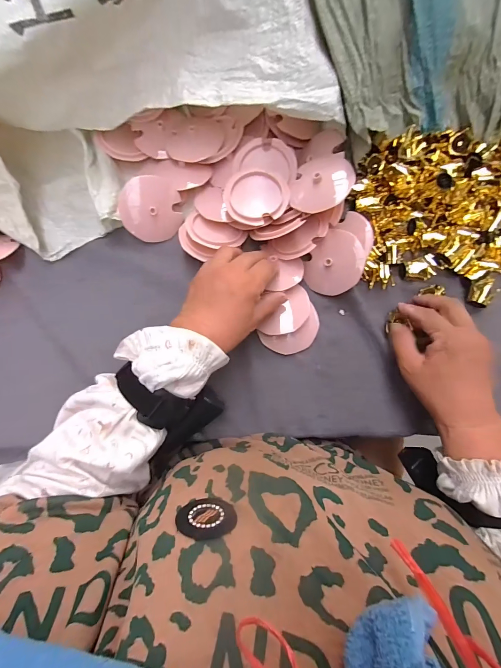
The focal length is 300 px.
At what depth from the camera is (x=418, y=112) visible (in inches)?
13.82

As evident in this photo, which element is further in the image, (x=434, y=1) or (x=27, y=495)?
(x=434, y=1)

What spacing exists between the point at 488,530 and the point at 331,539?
0.179m

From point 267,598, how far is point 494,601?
145 mm

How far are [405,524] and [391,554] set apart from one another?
1.24 inches

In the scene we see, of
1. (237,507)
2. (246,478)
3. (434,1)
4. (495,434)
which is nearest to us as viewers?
(237,507)

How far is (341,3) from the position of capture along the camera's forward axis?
1.054 ft

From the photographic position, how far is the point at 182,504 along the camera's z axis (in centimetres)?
21.6

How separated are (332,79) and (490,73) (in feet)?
0.622

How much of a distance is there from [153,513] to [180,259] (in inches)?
11.25

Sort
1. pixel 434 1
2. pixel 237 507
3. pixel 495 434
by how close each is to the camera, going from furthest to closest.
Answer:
pixel 434 1 → pixel 495 434 → pixel 237 507

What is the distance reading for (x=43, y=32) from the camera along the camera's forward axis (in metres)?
0.291

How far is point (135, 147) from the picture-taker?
40.1 centimetres

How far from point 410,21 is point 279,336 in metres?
0.366

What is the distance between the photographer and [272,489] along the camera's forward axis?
226 mm

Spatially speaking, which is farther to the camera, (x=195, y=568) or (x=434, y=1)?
(x=434, y=1)

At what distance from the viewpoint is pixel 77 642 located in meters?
0.155

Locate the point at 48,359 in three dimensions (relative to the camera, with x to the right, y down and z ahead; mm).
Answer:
(-254, 32, 381)

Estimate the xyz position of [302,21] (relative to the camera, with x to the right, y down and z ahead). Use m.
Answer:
(0.055, -0.332, 0.322)

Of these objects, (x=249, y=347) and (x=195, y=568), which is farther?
(x=249, y=347)

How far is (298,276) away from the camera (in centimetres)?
37.3

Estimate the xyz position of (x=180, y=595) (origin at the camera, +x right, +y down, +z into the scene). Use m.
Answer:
(-0.037, 0.139, 0.161)

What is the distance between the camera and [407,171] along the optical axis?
36.0 cm
